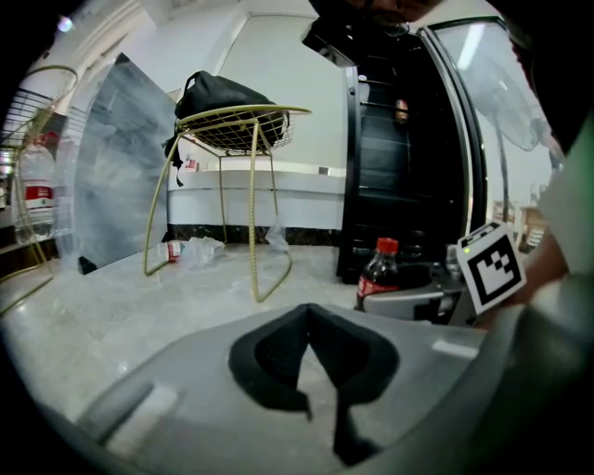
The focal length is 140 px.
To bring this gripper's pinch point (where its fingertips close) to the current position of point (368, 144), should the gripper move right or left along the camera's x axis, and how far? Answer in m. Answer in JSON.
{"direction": "right", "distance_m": 0.274}

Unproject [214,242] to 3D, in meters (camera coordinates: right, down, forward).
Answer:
(-0.302, 0.022, 0.440)

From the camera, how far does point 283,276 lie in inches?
15.31

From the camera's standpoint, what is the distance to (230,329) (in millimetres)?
64

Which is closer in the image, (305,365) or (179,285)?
(305,365)

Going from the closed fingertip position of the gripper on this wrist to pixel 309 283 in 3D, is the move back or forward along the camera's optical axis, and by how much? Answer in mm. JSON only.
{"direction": "forward", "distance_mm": 258}

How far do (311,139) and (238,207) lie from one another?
2.151 feet

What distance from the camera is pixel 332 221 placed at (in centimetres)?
73.1

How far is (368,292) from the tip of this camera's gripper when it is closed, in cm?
11.6

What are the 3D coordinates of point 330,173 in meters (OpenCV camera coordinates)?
(0.197, -0.427, 0.880)

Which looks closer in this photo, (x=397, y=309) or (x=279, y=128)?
(x=397, y=309)

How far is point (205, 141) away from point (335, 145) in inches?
31.29

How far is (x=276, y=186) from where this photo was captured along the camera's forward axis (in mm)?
674

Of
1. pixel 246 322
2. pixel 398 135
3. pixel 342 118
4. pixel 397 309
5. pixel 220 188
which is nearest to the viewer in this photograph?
pixel 246 322

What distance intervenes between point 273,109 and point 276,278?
1.484ft

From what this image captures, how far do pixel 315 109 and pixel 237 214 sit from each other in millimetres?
908

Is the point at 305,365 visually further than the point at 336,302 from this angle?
No

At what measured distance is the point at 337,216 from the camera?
2.389ft

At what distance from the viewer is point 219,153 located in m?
0.526

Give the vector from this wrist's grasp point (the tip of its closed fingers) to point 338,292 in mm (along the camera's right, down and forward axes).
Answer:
(83, 87, 218)

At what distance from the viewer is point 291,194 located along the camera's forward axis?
688mm

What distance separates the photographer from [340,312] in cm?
8.6

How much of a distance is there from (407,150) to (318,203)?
48.8 centimetres

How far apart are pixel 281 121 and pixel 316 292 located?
49.7 cm

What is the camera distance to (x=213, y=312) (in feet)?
0.713

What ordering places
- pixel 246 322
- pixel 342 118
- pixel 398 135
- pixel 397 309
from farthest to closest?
pixel 342 118 → pixel 398 135 → pixel 397 309 → pixel 246 322

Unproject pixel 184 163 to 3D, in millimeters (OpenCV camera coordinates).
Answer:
(-687, -427, 621)
